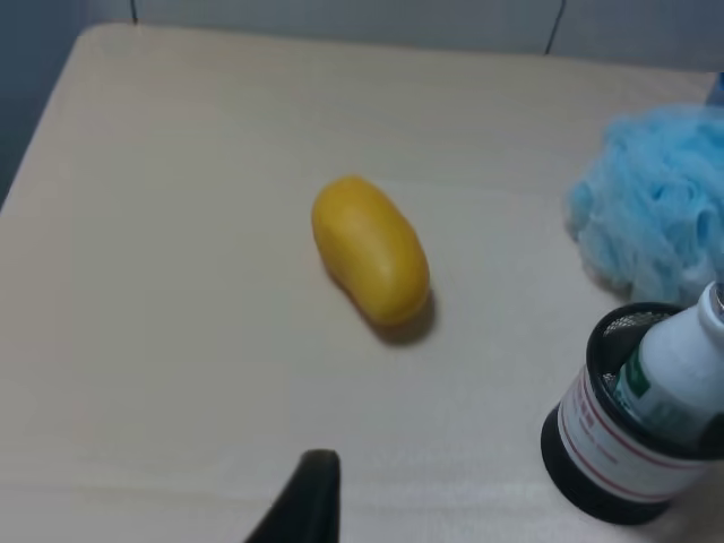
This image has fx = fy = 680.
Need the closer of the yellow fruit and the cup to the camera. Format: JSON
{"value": "cup"}
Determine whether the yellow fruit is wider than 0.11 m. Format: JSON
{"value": false}
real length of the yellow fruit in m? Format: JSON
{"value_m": 0.105}
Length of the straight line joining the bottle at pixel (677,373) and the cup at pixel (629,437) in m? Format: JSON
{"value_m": 0.037}
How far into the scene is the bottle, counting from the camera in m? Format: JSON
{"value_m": 0.317}
